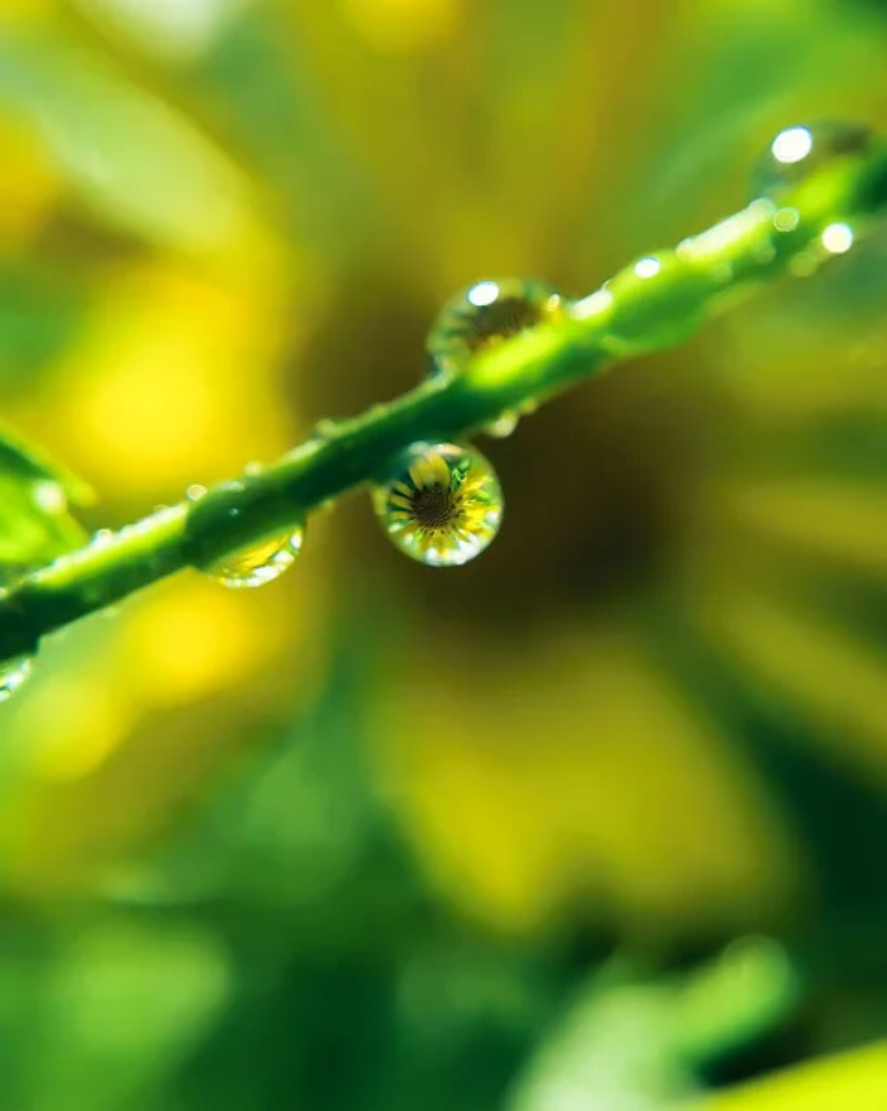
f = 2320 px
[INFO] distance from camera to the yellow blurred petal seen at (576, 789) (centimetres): 6.9
